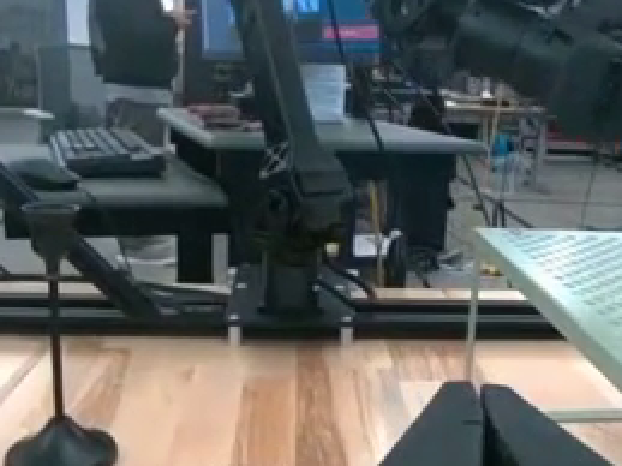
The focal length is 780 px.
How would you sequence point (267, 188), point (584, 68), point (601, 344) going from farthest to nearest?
point (267, 188), point (584, 68), point (601, 344)

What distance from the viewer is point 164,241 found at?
1.220 meters

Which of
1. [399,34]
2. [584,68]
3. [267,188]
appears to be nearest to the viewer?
[584,68]

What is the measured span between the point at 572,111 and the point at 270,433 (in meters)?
0.308

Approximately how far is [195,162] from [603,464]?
1.312 m

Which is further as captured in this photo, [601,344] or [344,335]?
[344,335]

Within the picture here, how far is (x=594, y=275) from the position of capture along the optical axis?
440 mm

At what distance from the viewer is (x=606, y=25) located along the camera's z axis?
500 millimetres

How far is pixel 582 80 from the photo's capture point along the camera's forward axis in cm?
45.2

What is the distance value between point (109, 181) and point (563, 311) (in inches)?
37.41

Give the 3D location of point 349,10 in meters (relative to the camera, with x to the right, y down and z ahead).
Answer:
(0.059, -0.317, 1.140)

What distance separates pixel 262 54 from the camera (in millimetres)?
739

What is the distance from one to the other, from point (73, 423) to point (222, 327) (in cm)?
24.3

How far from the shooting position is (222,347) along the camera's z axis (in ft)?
2.420

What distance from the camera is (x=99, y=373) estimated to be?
0.675 metres

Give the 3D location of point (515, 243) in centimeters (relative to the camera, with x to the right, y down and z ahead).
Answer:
(14.0, 0.7, 52.0)

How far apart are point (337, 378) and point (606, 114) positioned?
0.328 meters

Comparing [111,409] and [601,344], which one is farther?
[111,409]

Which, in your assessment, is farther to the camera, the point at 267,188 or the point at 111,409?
the point at 267,188

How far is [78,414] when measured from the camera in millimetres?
596

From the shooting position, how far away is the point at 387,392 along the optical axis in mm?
643

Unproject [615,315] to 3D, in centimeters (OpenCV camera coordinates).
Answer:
(15.0, 4.1, 36.7)

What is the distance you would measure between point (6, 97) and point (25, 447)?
158.21 inches
